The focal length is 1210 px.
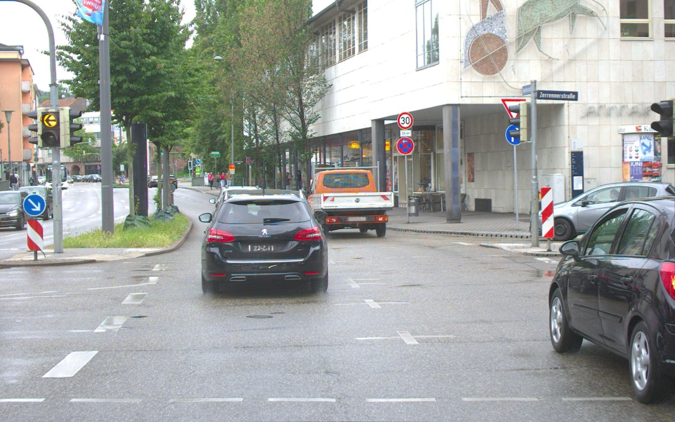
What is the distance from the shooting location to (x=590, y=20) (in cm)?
3932

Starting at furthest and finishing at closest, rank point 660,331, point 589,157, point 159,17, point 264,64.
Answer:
point 264,64, point 589,157, point 159,17, point 660,331

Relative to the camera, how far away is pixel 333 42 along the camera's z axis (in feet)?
216

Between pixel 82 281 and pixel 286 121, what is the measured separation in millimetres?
52854

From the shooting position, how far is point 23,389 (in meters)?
9.56

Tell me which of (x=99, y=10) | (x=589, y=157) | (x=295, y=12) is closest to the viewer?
(x=99, y=10)

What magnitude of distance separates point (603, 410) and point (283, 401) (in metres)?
2.31

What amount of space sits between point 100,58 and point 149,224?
469cm

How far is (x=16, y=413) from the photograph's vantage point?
8.50 metres

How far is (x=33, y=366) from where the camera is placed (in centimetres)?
1074

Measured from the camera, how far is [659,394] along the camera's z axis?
8.28 m

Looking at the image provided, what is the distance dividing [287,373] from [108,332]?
3.54 meters

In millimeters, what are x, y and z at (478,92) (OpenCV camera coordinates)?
(4530, -3786, 38649)

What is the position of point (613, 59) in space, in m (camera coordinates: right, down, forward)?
(9.04, -4.93, 39.52)

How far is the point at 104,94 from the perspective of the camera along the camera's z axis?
3187cm

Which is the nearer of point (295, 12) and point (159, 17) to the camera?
point (159, 17)

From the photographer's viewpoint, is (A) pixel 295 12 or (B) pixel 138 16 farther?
(A) pixel 295 12

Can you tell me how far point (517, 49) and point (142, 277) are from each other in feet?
69.9

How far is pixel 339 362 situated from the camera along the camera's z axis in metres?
10.9

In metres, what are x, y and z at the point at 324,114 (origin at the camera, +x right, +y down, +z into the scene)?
(-0.70, -5.15, 64.51)

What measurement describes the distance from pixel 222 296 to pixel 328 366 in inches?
220

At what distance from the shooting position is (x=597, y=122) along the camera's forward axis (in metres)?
39.5
